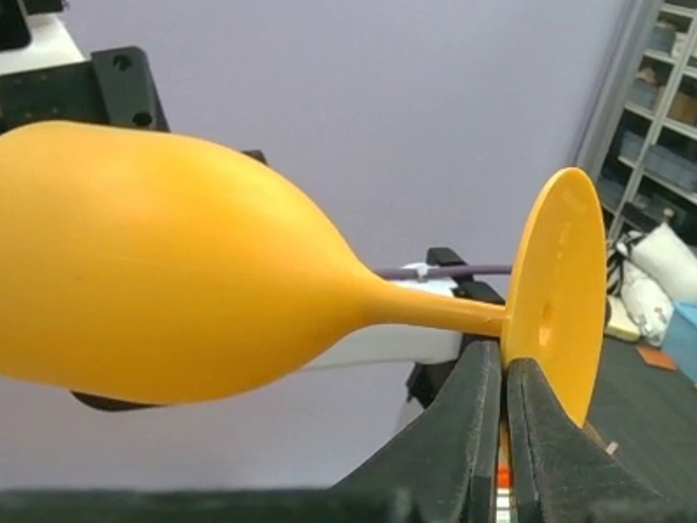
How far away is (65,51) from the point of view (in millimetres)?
374

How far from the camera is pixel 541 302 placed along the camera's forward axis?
0.153m

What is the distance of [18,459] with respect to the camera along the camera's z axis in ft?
2.846

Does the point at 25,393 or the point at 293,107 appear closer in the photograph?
the point at 293,107

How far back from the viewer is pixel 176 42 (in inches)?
28.51

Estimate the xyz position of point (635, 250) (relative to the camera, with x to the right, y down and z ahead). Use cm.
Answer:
(166.7, -6.8, 417.9)

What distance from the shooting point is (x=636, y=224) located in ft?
15.835

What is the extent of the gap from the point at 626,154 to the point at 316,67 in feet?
16.331

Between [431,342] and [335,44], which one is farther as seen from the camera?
[335,44]

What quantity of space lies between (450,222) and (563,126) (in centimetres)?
17.1

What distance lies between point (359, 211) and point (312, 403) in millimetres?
251

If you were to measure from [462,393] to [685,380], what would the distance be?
13.381ft

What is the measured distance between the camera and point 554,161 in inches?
33.72

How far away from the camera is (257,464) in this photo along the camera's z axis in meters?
0.946

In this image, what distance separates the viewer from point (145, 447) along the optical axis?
0.897m

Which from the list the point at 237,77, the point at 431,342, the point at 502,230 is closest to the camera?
the point at 431,342

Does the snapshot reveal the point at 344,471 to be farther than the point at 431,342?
Yes

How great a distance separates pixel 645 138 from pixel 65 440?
16.066 ft

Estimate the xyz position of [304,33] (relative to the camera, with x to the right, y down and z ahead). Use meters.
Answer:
(-0.039, -0.217, 0.741)

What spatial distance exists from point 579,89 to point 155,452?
24.82 inches

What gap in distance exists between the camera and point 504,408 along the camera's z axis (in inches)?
4.45

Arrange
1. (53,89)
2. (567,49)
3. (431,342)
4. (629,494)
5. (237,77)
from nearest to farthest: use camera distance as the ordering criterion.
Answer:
(629,494) → (53,89) → (431,342) → (237,77) → (567,49)

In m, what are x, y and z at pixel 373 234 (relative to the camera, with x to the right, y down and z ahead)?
(0.031, -0.030, 0.842)
